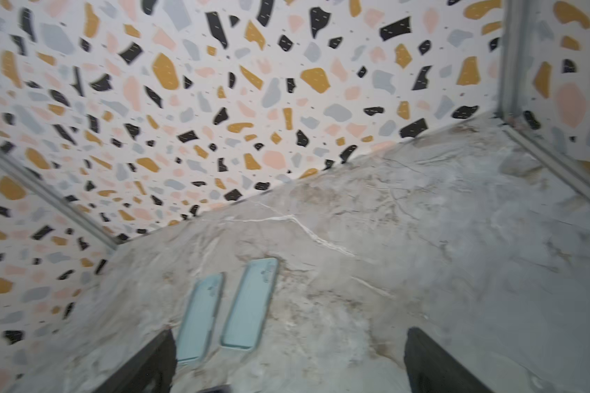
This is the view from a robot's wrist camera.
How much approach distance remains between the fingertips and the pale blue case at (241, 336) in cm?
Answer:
18.3
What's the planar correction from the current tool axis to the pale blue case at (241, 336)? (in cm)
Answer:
8.1 to the left; 24.6 down
